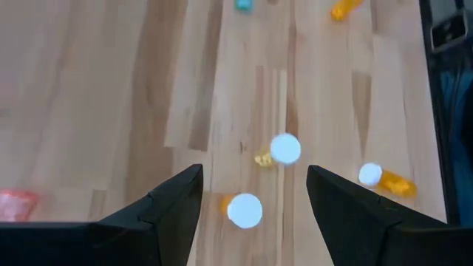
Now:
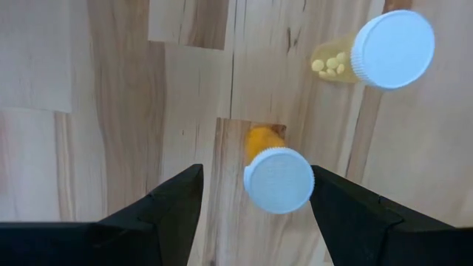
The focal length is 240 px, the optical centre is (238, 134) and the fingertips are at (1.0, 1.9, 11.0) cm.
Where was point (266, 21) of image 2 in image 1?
[229, 138]
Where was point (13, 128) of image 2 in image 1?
[60, 202]
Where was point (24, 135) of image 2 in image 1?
[67, 207]
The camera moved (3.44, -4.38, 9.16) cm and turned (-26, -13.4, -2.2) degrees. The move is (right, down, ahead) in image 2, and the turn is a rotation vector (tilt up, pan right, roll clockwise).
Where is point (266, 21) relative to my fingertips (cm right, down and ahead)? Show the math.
Same point in image 1: (229, 138)
Lens distortion: small
Corrected for the turn = (229, 138) rotated by (26, 13.4, 2.2) degrees = (291, 21)
Shift in x = 291 - 266 = 25 px
Pixels from centre = 291 - 238 = 53 px
Depth = (focal length * move right - pixels from centre * move ahead) / shift = (240 * 3.44 - 53 * 9.16) / 25 = (825.6 - 485.48) / 25 = 340.12 / 25 = 13.6 cm
Right of the camera = (x - centre x) * depth / focal length = (266 - 238) * 13.6 / 240 = 1.6 cm
Down from the camera = (y - centre y) * depth / focal length = (21 - 134) * 13.6 / 240 = -6.4 cm
Offset = (right, down, depth) - fingertips = (1.6, -6.4, 13.6) - (1.0, 1.9, 11.0) = (0.6, -8.3, 2.6) cm
Between the fingers? no
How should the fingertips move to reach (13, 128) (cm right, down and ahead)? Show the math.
Same point in image 1: (60, 202)
Lens distortion: small
Corrected for the turn = (60, 202) rotated by (26, 13.4, 2.2) degrees = (137, 84)
Shift in x = 137 - 13 = 124 px
Pixels from centre = 137 - 238 = -101 px
Depth = (focal length * move right - pixels from centre * move ahead) / shift = (240 * 3.44 - (-101) * 9.16) / 124 = (825.6 - (-925.16)) / 124 = 1750.76 / 124 = 14.1 cm
Right of the camera ~ -13.4 cm
Down from the camera ~ -0.4 cm
Offset = (right, down, depth) - fingertips = (-13.4, -0.4, 14.1) - (1.0, 1.9, 11.0) = (-14.4, -2.3, 3.1) cm
Between the fingers? no
